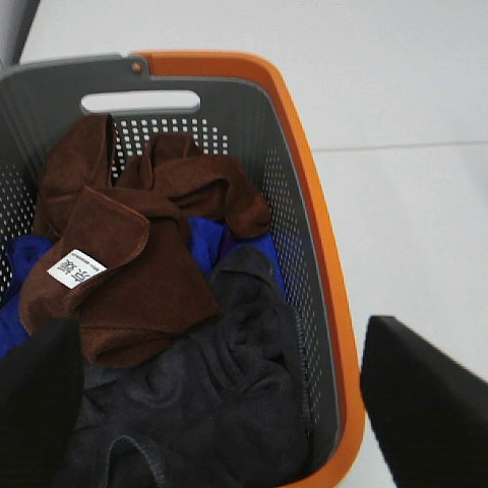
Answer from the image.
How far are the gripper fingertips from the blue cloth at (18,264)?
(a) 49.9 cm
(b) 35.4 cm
b
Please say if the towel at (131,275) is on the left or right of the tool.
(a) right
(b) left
b
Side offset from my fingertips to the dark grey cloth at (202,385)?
Left by 1.0 cm.
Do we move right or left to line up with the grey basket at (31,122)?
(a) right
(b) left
b
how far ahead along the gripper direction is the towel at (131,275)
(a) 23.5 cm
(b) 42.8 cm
a
